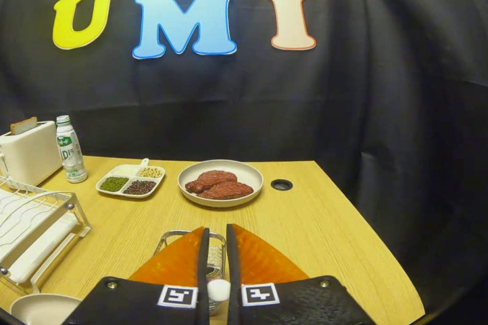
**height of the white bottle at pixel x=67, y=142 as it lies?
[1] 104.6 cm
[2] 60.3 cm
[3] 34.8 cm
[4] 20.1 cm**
4

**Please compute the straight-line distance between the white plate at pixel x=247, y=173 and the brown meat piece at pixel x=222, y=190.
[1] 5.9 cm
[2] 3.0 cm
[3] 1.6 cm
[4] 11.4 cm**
4

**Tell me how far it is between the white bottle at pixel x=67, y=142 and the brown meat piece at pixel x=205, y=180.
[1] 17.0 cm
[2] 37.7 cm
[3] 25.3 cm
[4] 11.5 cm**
2

